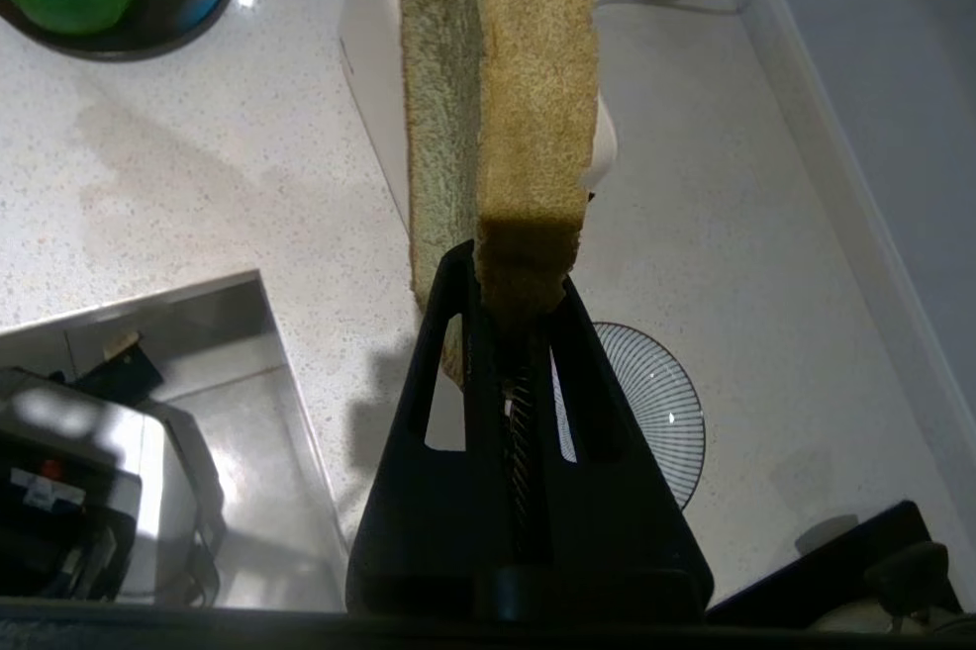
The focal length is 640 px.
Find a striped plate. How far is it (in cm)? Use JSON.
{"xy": [652, 376], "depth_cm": 56.9}
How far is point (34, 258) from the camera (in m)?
0.470
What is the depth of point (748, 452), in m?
0.597
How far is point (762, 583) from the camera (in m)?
0.567
